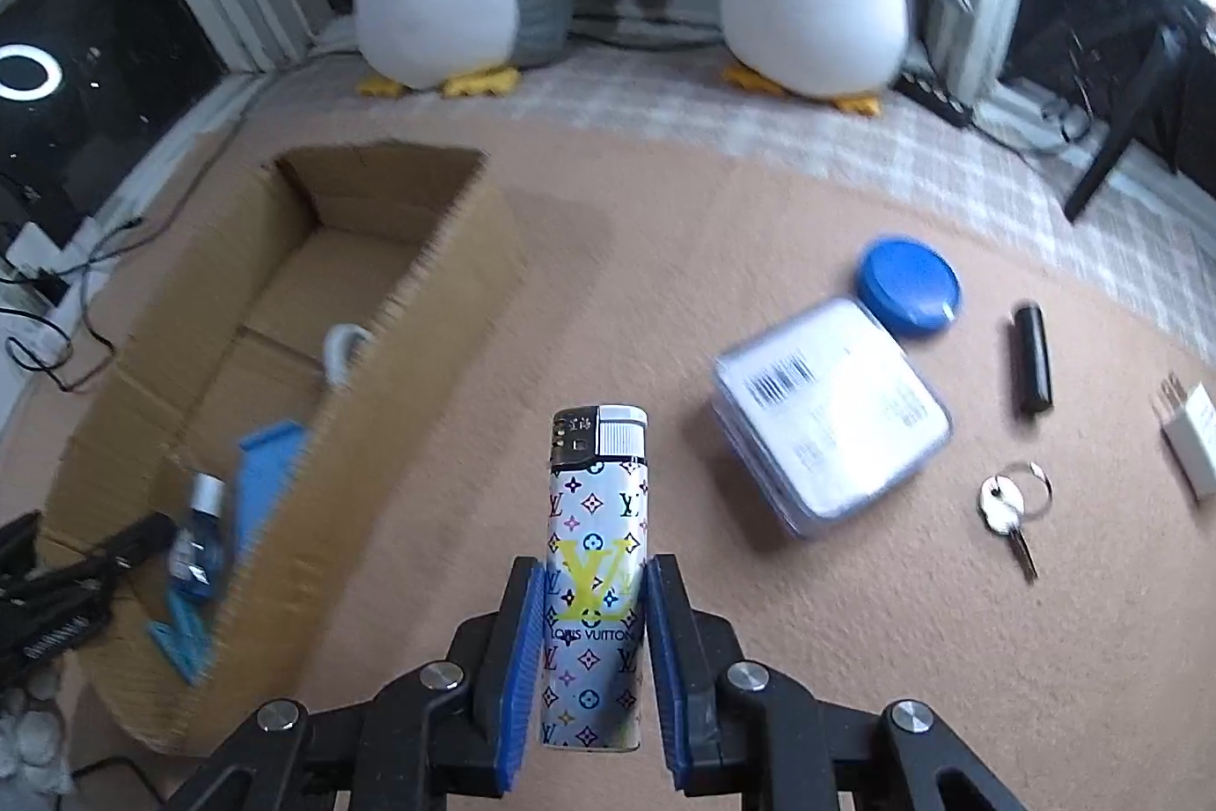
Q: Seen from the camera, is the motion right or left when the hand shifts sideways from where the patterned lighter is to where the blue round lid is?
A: right
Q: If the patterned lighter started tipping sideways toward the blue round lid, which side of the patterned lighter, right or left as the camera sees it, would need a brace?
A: right
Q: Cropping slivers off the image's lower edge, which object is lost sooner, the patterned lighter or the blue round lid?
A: the patterned lighter
